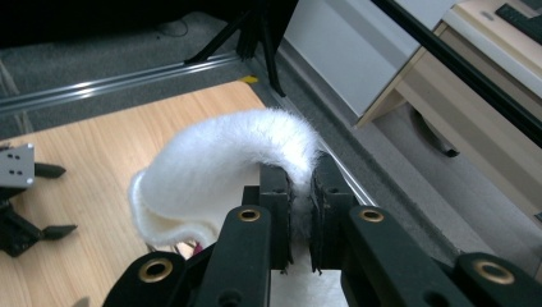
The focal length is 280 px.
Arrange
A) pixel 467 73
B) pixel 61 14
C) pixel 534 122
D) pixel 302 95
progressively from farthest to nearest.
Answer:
1. pixel 302 95
2. pixel 61 14
3. pixel 467 73
4. pixel 534 122

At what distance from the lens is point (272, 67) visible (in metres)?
1.424

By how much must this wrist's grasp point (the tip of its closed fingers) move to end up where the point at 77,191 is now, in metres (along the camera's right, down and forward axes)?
(-0.304, 0.052, 0.308)

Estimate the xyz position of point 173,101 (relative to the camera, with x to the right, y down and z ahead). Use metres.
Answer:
(-0.198, -0.105, 0.565)

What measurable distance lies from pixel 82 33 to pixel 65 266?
4.530 ft

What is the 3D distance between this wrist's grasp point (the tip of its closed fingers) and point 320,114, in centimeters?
145.3

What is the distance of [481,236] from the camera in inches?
54.59

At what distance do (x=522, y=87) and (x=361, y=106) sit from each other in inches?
25.27

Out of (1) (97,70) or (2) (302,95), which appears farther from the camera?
(2) (302,95)

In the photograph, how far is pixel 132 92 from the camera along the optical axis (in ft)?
4.267

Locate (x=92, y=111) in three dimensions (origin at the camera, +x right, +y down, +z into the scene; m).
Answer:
(-0.764, -0.177, 1.186)

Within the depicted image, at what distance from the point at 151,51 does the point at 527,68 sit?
157.9 centimetres

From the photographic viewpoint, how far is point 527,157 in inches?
40.70

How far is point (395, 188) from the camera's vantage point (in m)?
1.391

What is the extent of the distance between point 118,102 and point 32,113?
31.0 cm

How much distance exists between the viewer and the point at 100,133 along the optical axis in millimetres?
481

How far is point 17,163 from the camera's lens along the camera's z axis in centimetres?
31.4

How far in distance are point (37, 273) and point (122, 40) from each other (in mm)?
1378

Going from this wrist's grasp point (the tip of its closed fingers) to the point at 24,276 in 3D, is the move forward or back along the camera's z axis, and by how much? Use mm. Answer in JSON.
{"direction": "forward", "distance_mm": 236}

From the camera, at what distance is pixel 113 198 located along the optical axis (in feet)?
1.410

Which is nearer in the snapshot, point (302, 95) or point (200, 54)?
point (200, 54)

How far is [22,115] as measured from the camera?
3.587 feet

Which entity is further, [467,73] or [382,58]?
[382,58]

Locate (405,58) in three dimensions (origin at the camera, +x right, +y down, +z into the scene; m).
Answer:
(0.586, -0.411, 1.197)

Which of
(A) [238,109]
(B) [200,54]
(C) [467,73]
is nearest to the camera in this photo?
(A) [238,109]

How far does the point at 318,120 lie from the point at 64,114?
1.170 meters

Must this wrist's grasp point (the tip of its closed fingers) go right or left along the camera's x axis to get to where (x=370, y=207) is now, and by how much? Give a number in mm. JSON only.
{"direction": "right", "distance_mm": 17}
